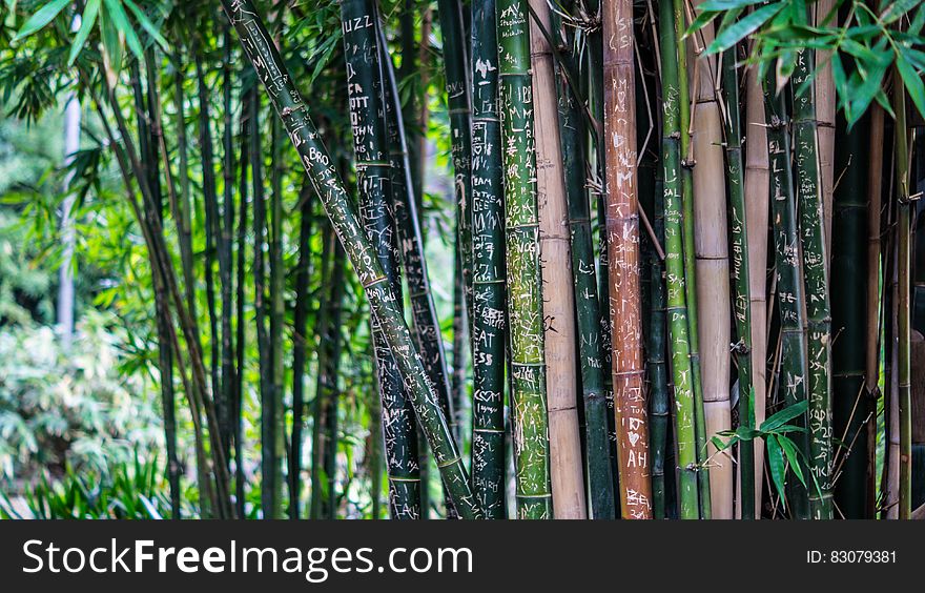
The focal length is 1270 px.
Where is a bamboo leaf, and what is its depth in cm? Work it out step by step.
Location: (777, 465)
Edges: (772, 435), (784, 505)
Size in the image = sqrt((784 - 772)**2 + (505 - 435)**2) = 71 px
True size ~ 18.3 cm
Distance from the camera = focal length * true size / size in the image = 1270 * 18.3 / 71 = 327.3 cm
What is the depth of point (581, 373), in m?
3.543
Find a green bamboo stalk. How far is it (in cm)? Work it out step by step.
Location: (415, 249)
Edges: (382, 31), (453, 514)
Size in the image = sqrt((453 - 382)**2 + (514 - 31)**2) = 488 px
True size ~ 159.0 cm
Distance from the camera = focal length * true size / size in the image = 1270 * 159.0 / 488 = 413.8 cm
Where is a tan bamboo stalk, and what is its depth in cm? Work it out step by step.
Location: (756, 250)
Edges: (756, 67), (759, 503)
Size in the image = sqrt((759 - 756)**2 + (503 - 67)**2) = 436 px
True size ~ 122.7 cm
Distance from the camera = focal length * true size / size in the image = 1270 * 122.7 / 436 = 357.4 cm
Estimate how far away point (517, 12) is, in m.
3.424
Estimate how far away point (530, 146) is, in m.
3.457
